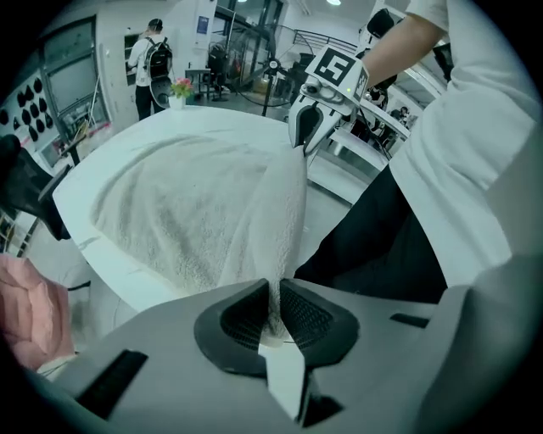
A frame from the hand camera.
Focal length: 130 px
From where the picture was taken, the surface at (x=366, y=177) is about 60.3 in away.
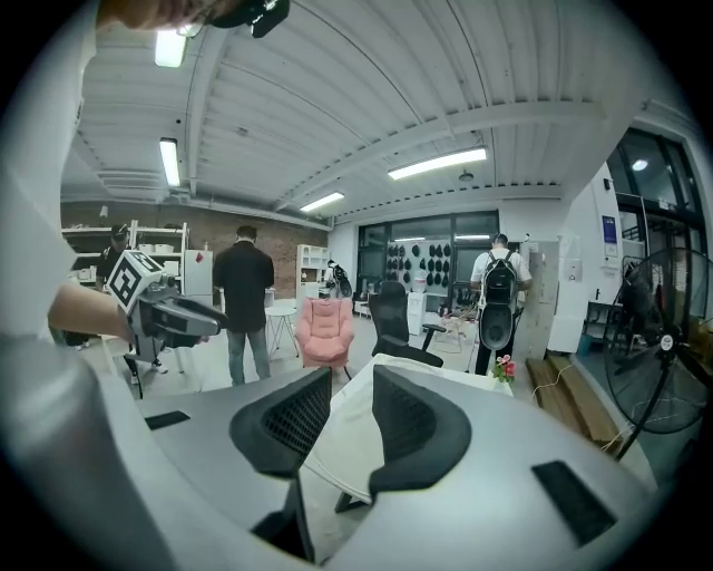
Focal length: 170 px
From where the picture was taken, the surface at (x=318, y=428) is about 3.2 in away.
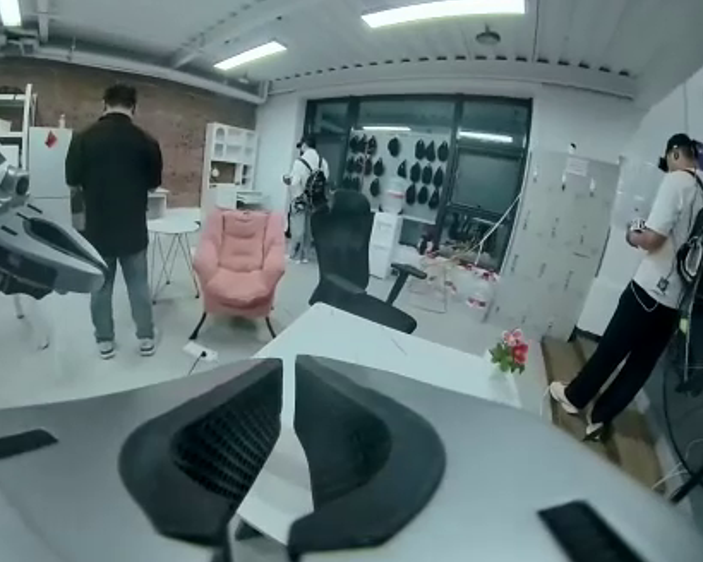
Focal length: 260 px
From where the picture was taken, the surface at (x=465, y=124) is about 119.9 in away.
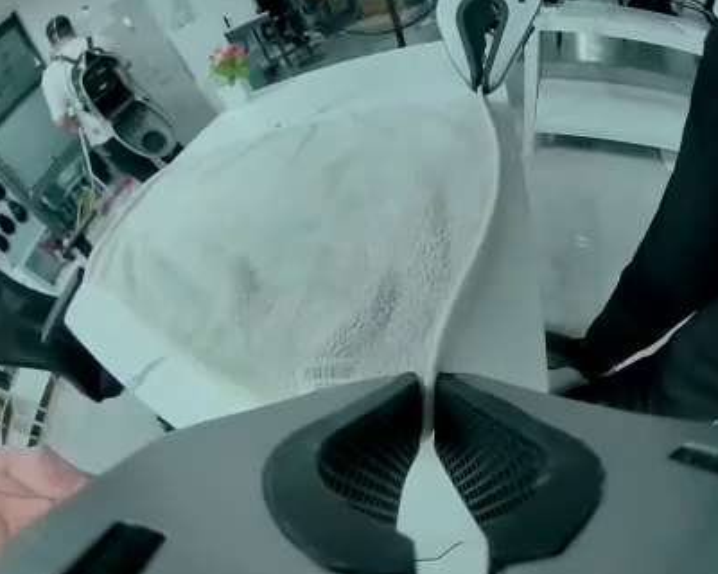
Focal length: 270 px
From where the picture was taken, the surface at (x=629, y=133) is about 27.1 in away.
